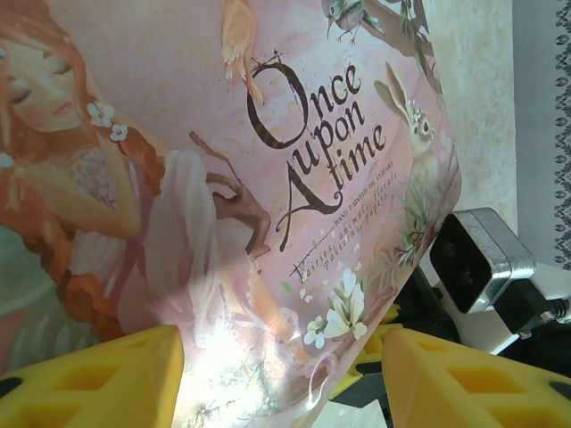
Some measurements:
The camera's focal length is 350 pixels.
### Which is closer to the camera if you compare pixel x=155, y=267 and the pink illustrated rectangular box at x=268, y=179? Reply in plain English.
Between the pink illustrated rectangular box at x=268, y=179 and pixel x=155, y=267, the nearer to the camera turns out to be pixel x=155, y=267.

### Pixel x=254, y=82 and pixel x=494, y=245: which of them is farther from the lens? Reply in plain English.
Checking pixel x=254, y=82 against pixel x=494, y=245, the farther from the camera turns out to be pixel x=494, y=245.

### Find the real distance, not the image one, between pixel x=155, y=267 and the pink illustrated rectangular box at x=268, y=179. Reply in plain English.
The vector from pixel x=155, y=267 to the pink illustrated rectangular box at x=268, y=179 has a length of 4.5 cm.

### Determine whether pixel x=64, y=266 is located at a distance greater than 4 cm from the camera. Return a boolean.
true

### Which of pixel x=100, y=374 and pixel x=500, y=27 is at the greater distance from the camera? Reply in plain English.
Comparing how far pixel x=100, y=374 and pixel x=500, y=27 are from the camera, the farther is pixel x=500, y=27.

